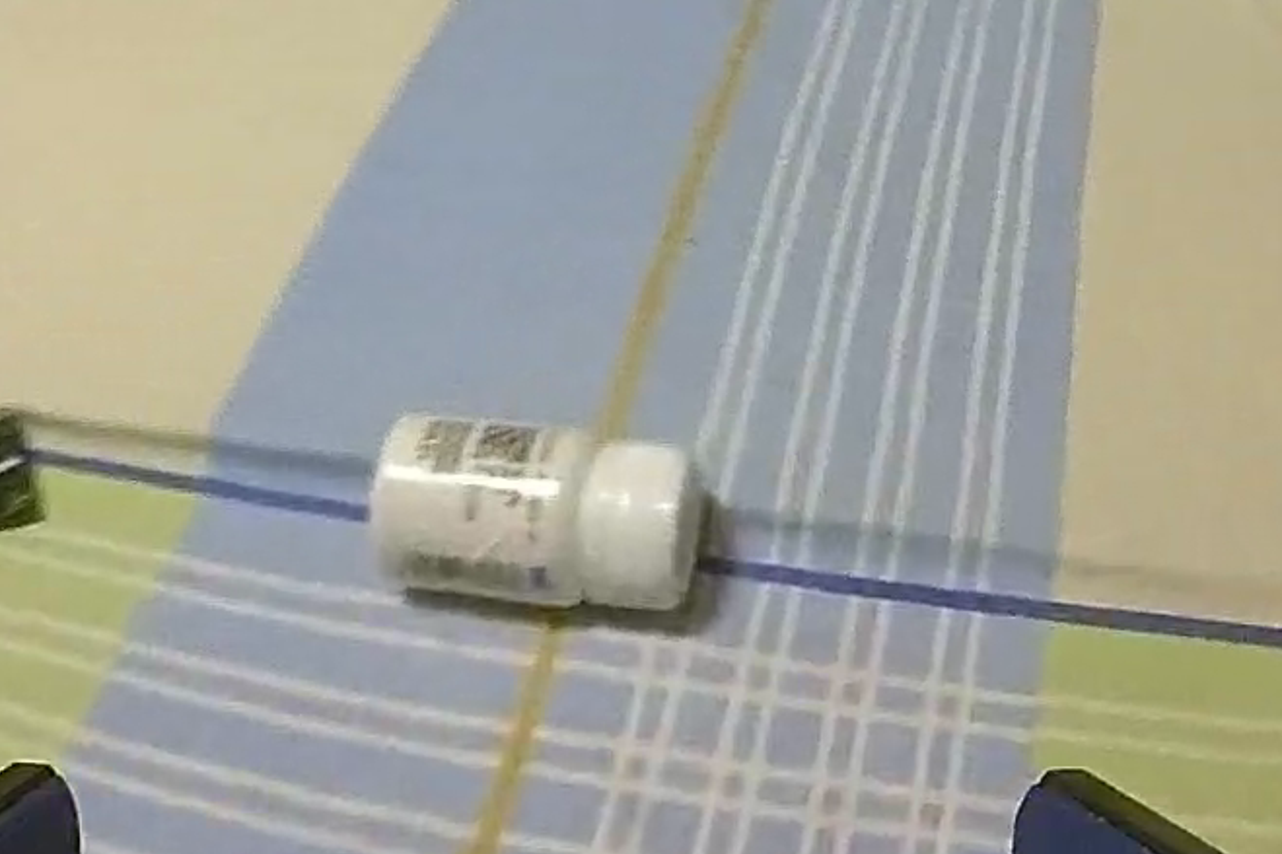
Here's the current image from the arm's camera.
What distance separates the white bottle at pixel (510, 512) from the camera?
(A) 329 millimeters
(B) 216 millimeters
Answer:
(B) 216 millimeters
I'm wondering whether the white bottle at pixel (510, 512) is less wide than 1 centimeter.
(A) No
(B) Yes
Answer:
(A) No
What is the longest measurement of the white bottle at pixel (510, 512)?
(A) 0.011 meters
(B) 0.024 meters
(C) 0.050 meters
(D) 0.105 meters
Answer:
(C) 0.050 meters
